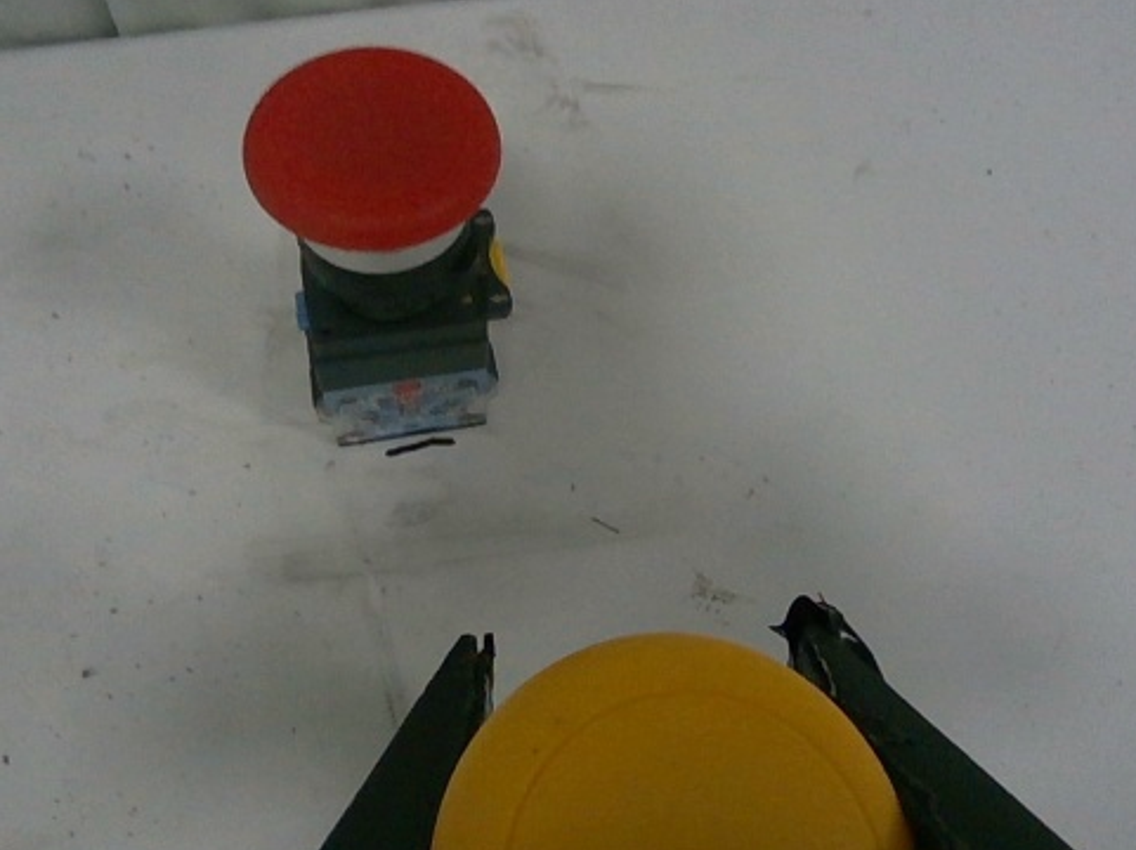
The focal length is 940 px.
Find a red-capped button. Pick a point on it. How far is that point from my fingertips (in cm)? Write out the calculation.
Where the fingertips would meet: pixel (599, 647), depth ≈ 10.0 cm
Red-capped button: pixel (374, 152), depth ≈ 13.8 cm
Forward = object depth - fingertip depth = 13.8 - 10.0 = 3.8 cm
Right of the fingertips ≈ -3.0 cm
Down from the fingertips ≈ -6.4 cm
Total distance = √(forward² + right² + down²) = √(3.8² + (-3.0)² + (-6.4)²) = 8.0 cm
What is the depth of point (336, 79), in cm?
14.2
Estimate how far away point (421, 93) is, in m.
0.14
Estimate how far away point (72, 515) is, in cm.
18.7
